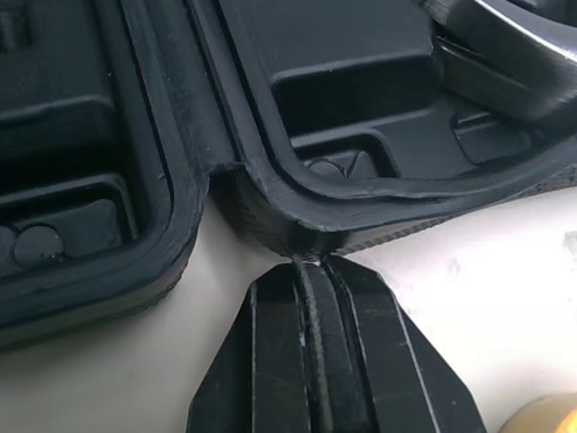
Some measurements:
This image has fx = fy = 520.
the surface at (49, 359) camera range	3.5 in
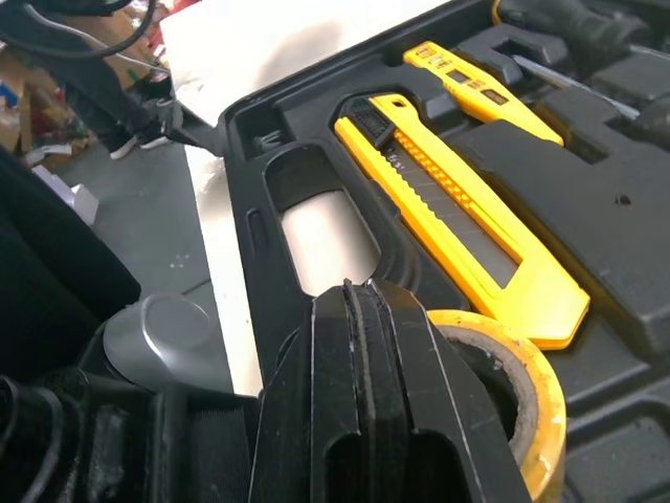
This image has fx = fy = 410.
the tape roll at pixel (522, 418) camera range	2.9 in
